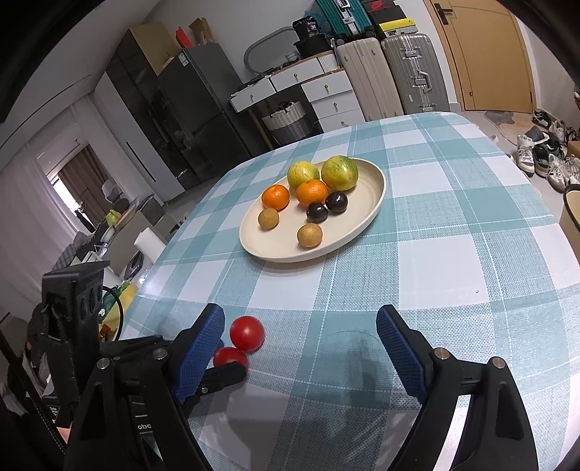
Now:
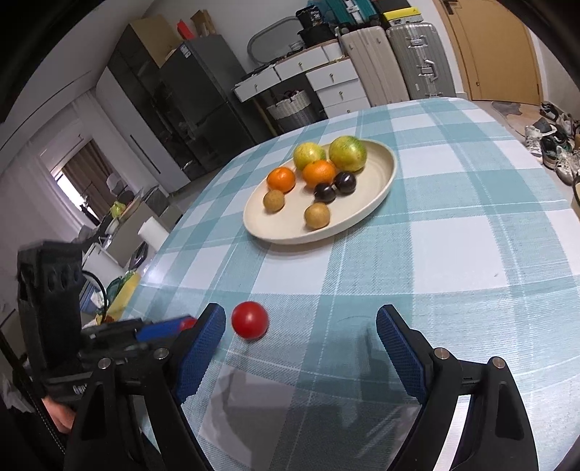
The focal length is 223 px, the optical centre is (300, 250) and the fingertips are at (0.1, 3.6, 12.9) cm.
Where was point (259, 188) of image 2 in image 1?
[254, 204]
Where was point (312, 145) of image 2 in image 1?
[306, 163]
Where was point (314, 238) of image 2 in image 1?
[306, 257]
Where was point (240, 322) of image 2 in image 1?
[238, 335]
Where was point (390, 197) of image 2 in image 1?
[380, 216]
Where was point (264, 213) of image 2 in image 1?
[259, 230]
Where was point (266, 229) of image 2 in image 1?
[262, 247]
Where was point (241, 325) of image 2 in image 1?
[239, 338]
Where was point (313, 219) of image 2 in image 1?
[306, 239]
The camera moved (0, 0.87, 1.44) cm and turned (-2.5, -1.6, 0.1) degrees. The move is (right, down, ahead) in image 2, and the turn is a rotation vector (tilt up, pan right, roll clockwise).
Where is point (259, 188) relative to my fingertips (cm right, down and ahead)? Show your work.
Match in image 1: (254, 204)
Lens distortion: small
Without the rotation = (254, 204) rotated by (2.5, 1.6, -0.1) degrees = (260, 194)
Disparity in y = 194 − 188 = 6 px, too small to triangulate
Depth ≈ 32.4 cm
Right of the camera ≈ -6.3 cm
Down from the camera ≈ -9.5 cm
From the fingertips = (right, down, depth) − fingertips = (-6.3, -9.5, 32.4) − (0.1, 3.6, 12.9) = (-6.4, -13.1, 19.5) cm
Would the fingertips close on that exact spot? no
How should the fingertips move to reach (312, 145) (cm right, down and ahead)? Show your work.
Match in image 1: (306, 163)
Lens distortion: small
Without the rotation = (306, 163) rotated by (2.5, 1.6, -0.1) degrees = (312, 151)
Disparity in y = 151 − 145 = 6 px, too small to triangulate
Depth ≈ 29.4 cm
Right of the camera ≈ 1.7 cm
Down from the camera ≈ -15.2 cm
From the fingertips = (right, down, depth) − fingertips = (1.7, -15.2, 29.4) − (0.1, 3.6, 12.9) = (1.6, -18.8, 16.5) cm
Would the fingertips close on that exact spot? no
